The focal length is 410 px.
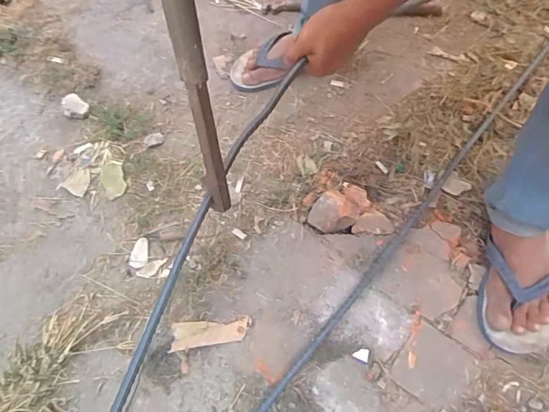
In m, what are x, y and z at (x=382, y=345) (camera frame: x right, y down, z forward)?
(0.151, 0.195, 0.569)

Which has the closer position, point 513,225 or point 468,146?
point 513,225

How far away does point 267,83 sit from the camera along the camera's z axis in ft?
2.69

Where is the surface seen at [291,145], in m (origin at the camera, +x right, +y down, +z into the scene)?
(0.032, -0.113, 0.755)

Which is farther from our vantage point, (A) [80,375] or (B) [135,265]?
(B) [135,265]

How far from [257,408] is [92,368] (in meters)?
0.24

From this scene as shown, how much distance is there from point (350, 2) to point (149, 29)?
2.036 feet

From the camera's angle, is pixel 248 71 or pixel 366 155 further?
pixel 248 71

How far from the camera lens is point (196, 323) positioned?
1.962 feet

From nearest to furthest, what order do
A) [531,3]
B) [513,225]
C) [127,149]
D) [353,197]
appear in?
1. [513,225]
2. [353,197]
3. [127,149]
4. [531,3]

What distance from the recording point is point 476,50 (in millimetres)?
844

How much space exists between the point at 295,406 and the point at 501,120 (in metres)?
0.62

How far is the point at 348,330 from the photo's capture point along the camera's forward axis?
1.908ft

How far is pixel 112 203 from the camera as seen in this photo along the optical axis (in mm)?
712

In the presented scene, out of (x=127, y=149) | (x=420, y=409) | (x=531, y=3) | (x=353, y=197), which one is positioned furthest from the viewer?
(x=531, y=3)

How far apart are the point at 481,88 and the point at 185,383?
2.430ft

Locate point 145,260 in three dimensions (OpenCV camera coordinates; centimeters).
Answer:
(-20.8, 8.7, 65.7)

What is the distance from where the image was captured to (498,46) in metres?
0.85

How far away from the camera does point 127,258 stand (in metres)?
0.66

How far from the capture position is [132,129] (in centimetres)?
79.3

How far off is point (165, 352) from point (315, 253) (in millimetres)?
264

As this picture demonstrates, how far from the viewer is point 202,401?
55.5 cm

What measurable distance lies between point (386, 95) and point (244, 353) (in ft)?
1.80
